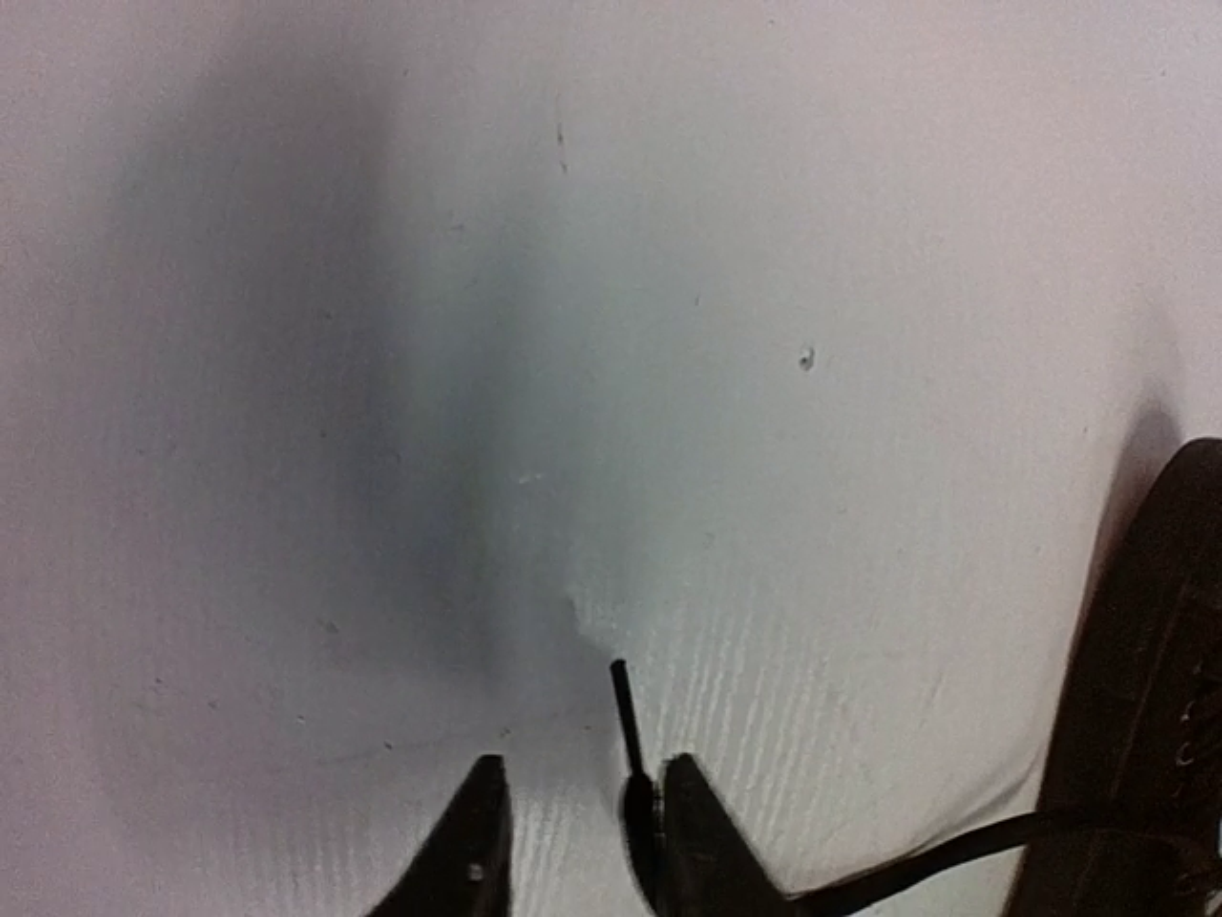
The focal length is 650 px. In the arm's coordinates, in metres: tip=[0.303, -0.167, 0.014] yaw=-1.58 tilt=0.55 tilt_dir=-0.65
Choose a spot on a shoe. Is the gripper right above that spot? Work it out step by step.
Shoe: pixel (1131, 669)
Where the gripper would land: (565, 734)
Offset right in the image: about 0.162 m
Offset up in the image: about -0.015 m (measured in the arm's xy plane; from this camera angle, the point appears above the landing spot)
Image right, in the arm's axes = (cos(yaw), sin(yaw)) = (cos(-1.58), sin(-1.58)) = (-0.009, -1.000)
Image up, in the arm's axes = (-sin(yaw), cos(yaw)) = (1.000, -0.009)
Move = offset right * image right + offset up * image up = 0.162 * (-0.009, -1.000) + (-0.015) * (1.000, -0.009) = (-0.016, -0.162) m
New position = tip + move = (0.303, -0.167) + (-0.016, -0.162) = (0.287, -0.329) m
Length of the move = sqrt((-0.016)^2 + (-0.162)^2) = 0.163 m
Lined up (within 0.02 m)? 0.163 >= 0.02, so no
